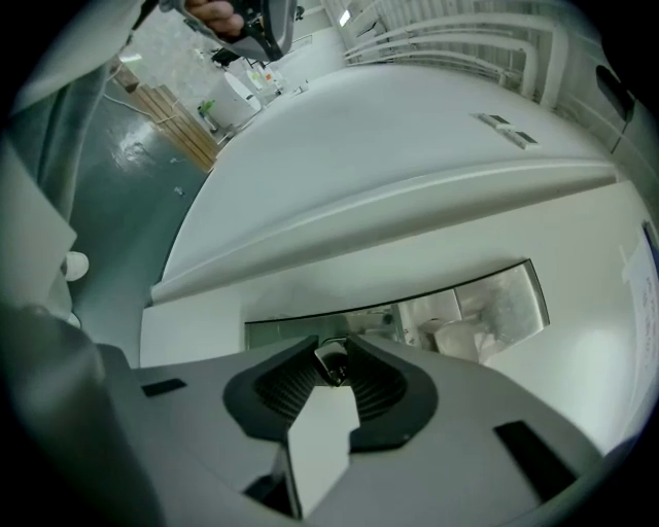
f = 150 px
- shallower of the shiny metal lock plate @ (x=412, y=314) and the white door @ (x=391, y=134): The shiny metal lock plate.
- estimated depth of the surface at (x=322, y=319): 0.144 m.
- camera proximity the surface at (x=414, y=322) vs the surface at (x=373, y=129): The surface at (x=414, y=322).
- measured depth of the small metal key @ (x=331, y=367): 0.097 m.
